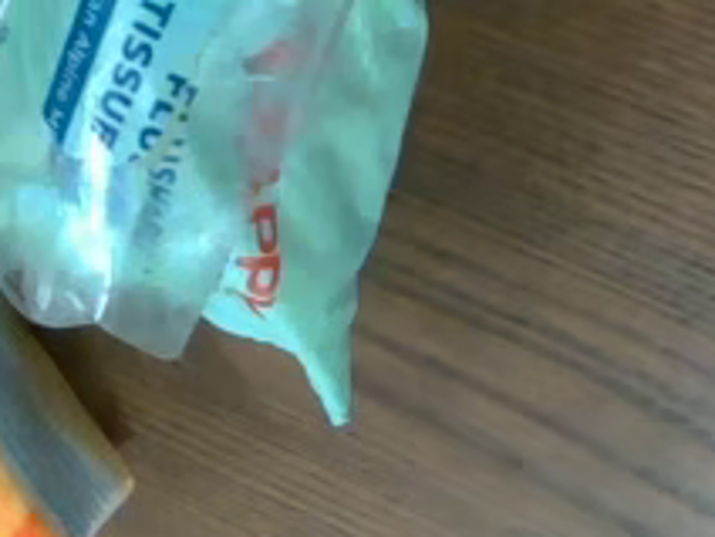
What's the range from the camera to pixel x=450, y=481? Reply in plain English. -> In camera coordinates, pixel x=450, y=481 has a depth of 19.6 cm.
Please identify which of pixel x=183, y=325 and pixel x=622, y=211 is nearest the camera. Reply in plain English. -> Of pixel x=183, y=325 and pixel x=622, y=211, the camera is closer to pixel x=183, y=325.
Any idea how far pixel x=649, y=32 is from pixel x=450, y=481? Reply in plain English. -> The straight-line distance between pixel x=649, y=32 and pixel x=450, y=481 is 8.3 cm.
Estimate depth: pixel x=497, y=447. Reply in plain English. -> From the lens, pixel x=497, y=447 is about 19.2 cm away.
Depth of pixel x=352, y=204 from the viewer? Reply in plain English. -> Seen from the camera, pixel x=352, y=204 lies at a depth of 15.0 cm.
